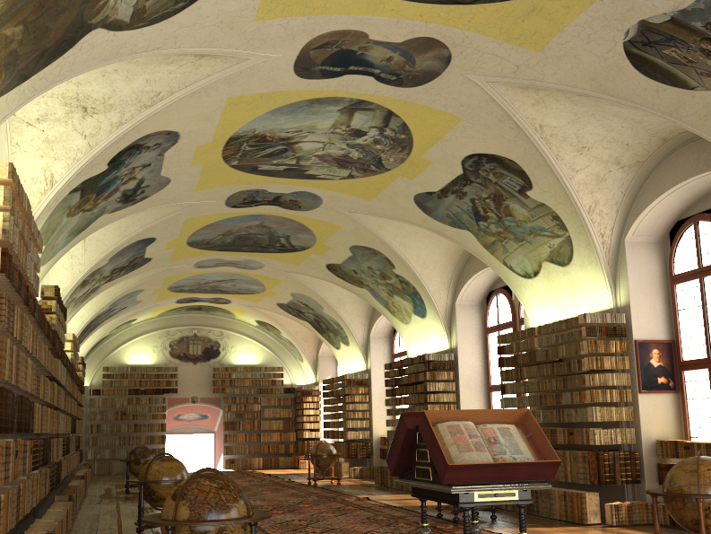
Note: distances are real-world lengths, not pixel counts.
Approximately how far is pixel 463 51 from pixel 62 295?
12.4 meters

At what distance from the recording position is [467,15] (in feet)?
37.1

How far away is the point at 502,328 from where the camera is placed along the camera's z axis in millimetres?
21853

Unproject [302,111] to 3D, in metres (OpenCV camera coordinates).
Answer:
(-0.96, -2.81, 14.48)

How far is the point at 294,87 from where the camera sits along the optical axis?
1336cm

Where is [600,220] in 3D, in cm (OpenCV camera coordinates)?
(466, -88, 1536)

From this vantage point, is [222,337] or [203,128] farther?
[222,337]

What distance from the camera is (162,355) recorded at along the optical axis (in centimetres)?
3747

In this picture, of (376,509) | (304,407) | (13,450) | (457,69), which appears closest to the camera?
(13,450)

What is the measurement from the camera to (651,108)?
12.1 m

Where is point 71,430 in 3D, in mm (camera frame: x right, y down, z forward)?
(-8333, 4782, 22876)

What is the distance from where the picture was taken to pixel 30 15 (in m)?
7.44

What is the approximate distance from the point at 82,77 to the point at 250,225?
11261 mm

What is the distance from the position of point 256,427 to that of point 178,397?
3984 millimetres

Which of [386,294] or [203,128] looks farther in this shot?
[386,294]

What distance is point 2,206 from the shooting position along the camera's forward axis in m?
8.65

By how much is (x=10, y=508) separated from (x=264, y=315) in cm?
2674

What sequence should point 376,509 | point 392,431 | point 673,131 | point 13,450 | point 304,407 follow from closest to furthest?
point 13,450
point 673,131
point 376,509
point 392,431
point 304,407

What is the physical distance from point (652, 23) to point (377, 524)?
9583mm

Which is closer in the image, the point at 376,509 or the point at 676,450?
the point at 676,450

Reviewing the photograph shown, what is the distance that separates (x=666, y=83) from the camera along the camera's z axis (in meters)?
11.5

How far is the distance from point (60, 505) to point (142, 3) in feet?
32.1

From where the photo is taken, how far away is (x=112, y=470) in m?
34.6
